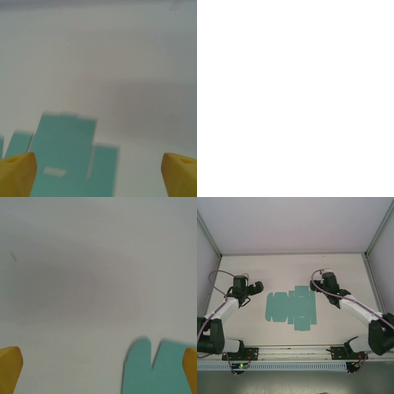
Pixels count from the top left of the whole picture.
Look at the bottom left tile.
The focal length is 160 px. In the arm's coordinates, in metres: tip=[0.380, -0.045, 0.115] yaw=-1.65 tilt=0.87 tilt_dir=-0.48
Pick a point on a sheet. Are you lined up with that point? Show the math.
Sheet: at (157, 369)
Where the gripper would land if lowered straight down: (69, 352)
Gap right in the image ~ 0.116 m
Gap up in the image ~ -0.023 m
Image right, in the arm's axes = (cos(yaw), sin(yaw)) = (cos(-1.65), sin(-1.65)) = (-0.079, -0.997)
Image up, in the arm's axes = (-sin(yaw), cos(yaw)) = (0.997, -0.079)
Move = gap right * image right + gap up * image up = 0.116 * (-0.079, -0.997) + (-0.023) * (0.997, -0.079) = (-0.032, -0.114) m
Goal = tip + move = (0.380, -0.045) + (-0.032, -0.114) = (0.348, -0.159) m
Distance to move = sqrt((-0.032)**2 + (-0.114)**2) = 0.118 m
Lined up (within 0.02 m)? 0.118 >= 0.02, so no
